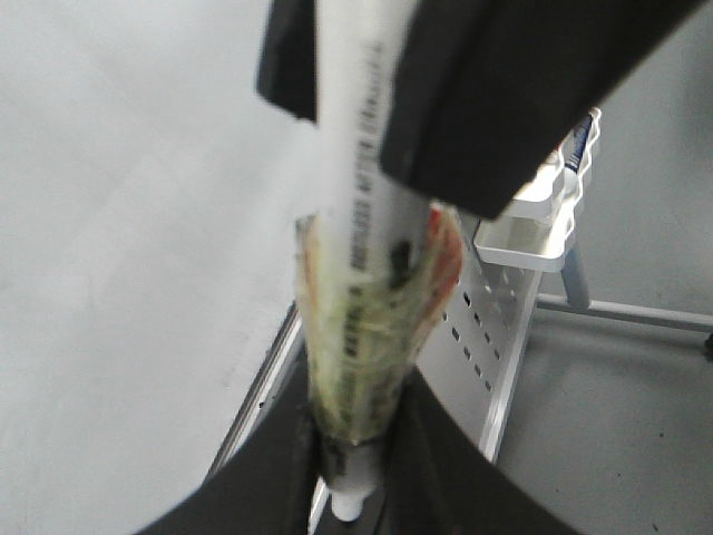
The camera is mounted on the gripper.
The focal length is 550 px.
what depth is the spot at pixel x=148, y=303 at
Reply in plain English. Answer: Along the camera's viewing axis, the spot at pixel x=148, y=303 is 22.8 centimeters out.
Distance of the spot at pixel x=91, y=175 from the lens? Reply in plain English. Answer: The spot at pixel x=91, y=175 appears at a camera distance of 20.4 centimeters.
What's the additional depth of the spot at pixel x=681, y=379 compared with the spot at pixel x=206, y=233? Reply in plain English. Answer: The spot at pixel x=681, y=379 is farther from the camera than the spot at pixel x=206, y=233 by 75.0 centimeters.
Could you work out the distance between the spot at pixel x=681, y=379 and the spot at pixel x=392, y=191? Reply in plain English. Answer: Measured point to point, the spot at pixel x=681, y=379 and the spot at pixel x=392, y=191 are 112.9 centimeters apart.
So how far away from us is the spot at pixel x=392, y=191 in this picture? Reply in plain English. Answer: The estimated depth of the spot at pixel x=392, y=191 from the camera is 6.4 centimeters.
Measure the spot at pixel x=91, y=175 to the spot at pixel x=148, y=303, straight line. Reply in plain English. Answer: The segment joining the spot at pixel x=91, y=175 and the spot at pixel x=148, y=303 has a length of 5.7 centimeters.
